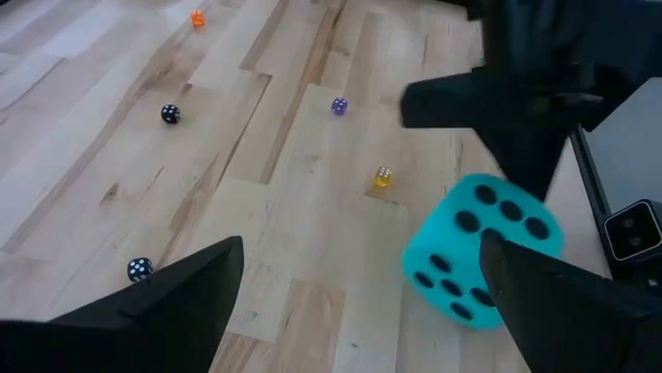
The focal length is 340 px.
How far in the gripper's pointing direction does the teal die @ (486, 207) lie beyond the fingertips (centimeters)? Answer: 10.7
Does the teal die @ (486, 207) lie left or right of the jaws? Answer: right
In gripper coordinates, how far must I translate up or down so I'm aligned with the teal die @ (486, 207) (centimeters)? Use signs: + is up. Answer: -3.1
